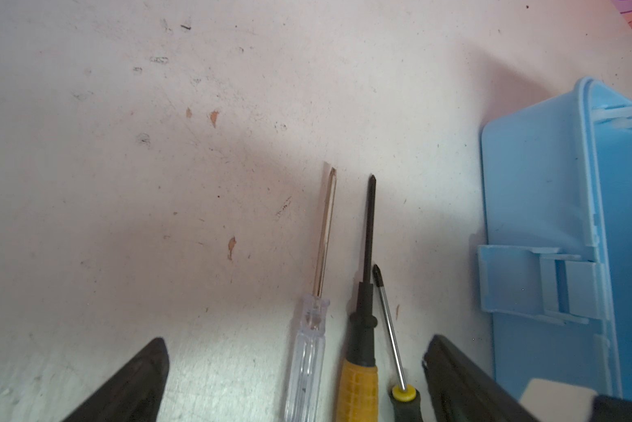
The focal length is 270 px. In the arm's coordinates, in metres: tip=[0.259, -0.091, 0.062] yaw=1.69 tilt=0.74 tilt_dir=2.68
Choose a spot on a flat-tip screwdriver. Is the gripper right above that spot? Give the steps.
Flat-tip screwdriver: pixel (310, 340)
Spot straight below the gripper: (244, 318)
Error right in the picture ≈ 0.034 m
Error up in the picture ≈ -0.013 m
Picture right, in the arm's axes = (cos(yaw), sin(yaw)) = (cos(1.69), sin(1.69)) = (-0.119, 0.993)
Picture up, in the arm's axes = (-sin(yaw), cos(yaw)) = (-0.993, -0.119)
Move = error right × picture right + error up × picture up = 0.034 × (-0.119, 0.993) + (-0.013) × (-0.993, -0.119) = (0.009, 0.035) m
Target = tip + move = (0.259, -0.091) + (0.009, 0.035) = (0.268, -0.056) m
Distance to move = √(0.009² + 0.035²) = 0.036 m
Lined up (within 0.02 m)? 0.036 ≥ 0.02, so no
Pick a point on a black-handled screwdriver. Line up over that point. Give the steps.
Black-handled screwdriver: pixel (402, 400)
Spot straight below the gripper: (244, 318)
Error right in the picture ≈ 0.103 m
Error up in the picture ≈ -0.058 m
Picture right, in the arm's axes = (cos(yaw), sin(yaw)) = (cos(1.69), sin(1.69)) = (-0.119, 0.993)
Picture up, in the arm's axes = (-sin(yaw), cos(yaw)) = (-0.993, -0.119)
Move = error right × picture right + error up × picture up = 0.103 × (-0.119, 0.993) + (-0.058) × (-0.993, -0.119) = (0.045, 0.109) m
Target = tip + move = (0.259, -0.091) + (0.045, 0.109) = (0.304, 0.018) m
Distance to move = √(0.045² + 0.109²) = 0.118 m
Lined up to begin with (within 0.02 m)? 0.118 ≥ 0.02, so no
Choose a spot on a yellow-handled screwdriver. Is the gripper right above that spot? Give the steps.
Yellow-handled screwdriver: pixel (359, 384)
Spot straight below the gripper: (244, 318)
Error right in the picture ≈ 0.061 m
Error up in the picture ≈ -0.038 m
Picture right, in the arm's axes = (cos(yaw), sin(yaw)) = (cos(1.69), sin(1.69)) = (-0.119, 0.993)
Picture up, in the arm's axes = (-sin(yaw), cos(yaw)) = (-0.993, -0.119)
Move = error right × picture right + error up × picture up = 0.061 × (-0.119, 0.993) + (-0.038) × (-0.993, -0.119) = (0.030, 0.065) m
Target = tip + move = (0.259, -0.091) + (0.030, 0.065) = (0.289, -0.026) m
Distance to move = √(0.030² + 0.065²) = 0.072 m
Lined up (within 0.02 m)? 0.072 ≥ 0.02, so no
